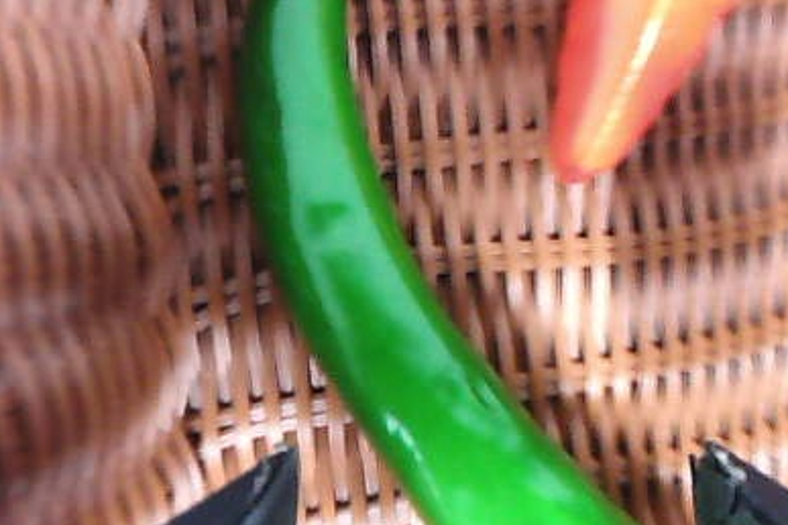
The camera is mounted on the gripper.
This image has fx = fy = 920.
1. What would it take, sideways and vertically, for the arm to point at the glossy green pepper @ [424, 391]?
Left by 0.012 m; up by 0.006 m
2. What would it take, sideways and vertically, for the arm to point at the basket @ [17, 208]?
Left by 0.066 m; up by 0.038 m
3. How far ahead, along the approach direction, is the basket @ [17, 208] from the gripper fingers?
0.008 m
4. What's the depth to the glossy green pepper @ [424, 391]?
0.145 m
